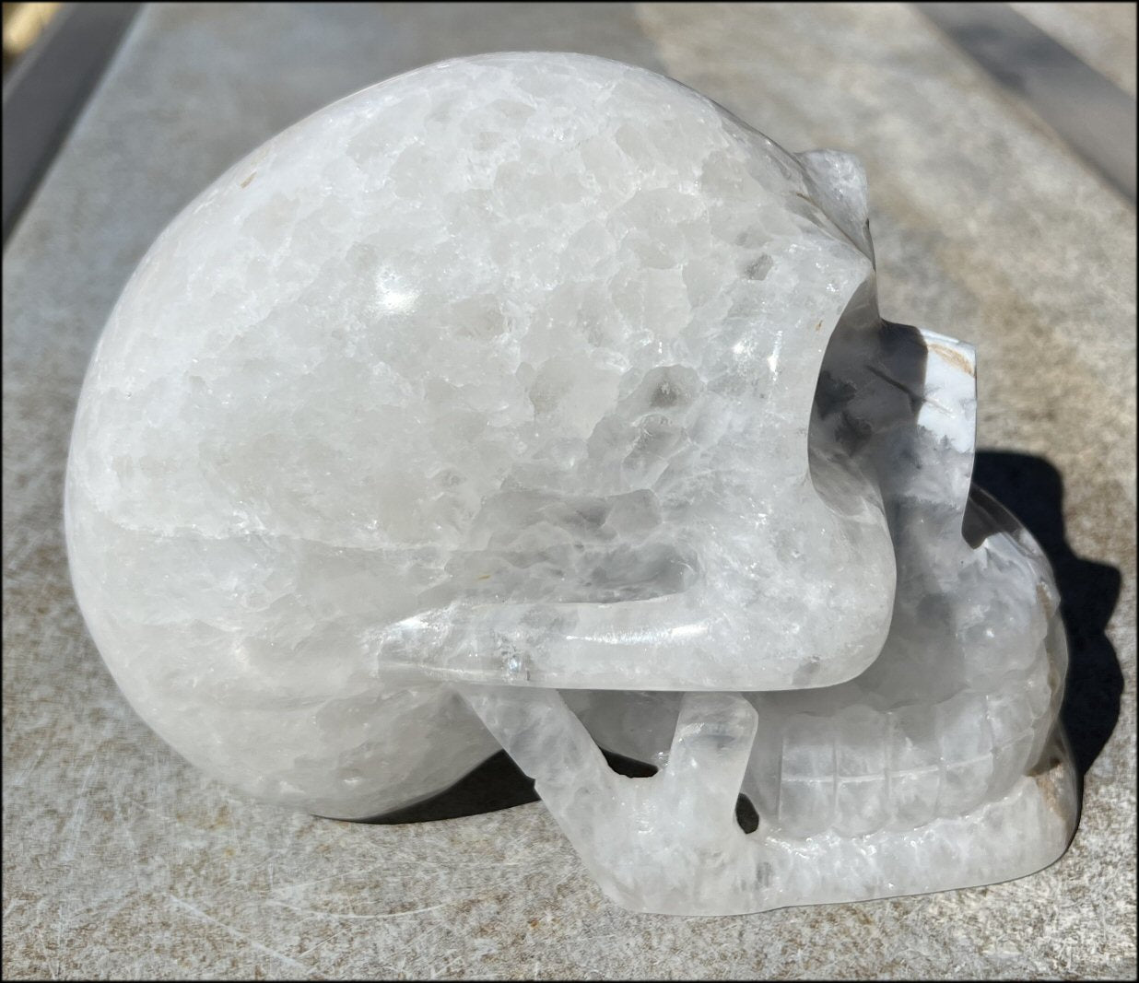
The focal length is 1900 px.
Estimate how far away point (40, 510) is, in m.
0.39
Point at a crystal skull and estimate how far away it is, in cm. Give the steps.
Pixel: (572, 497)
Edges: (128, 286), (1057, 737)
Apparent size = √((1057 - 128)² + (737 - 286)²) = 1033 px
Real size ≈ 15.0 cm
Distance = focal length · real size / apparent size = 1900 · 15.0 / 1033 = 27.6 cm
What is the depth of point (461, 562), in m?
0.27
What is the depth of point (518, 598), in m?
0.28
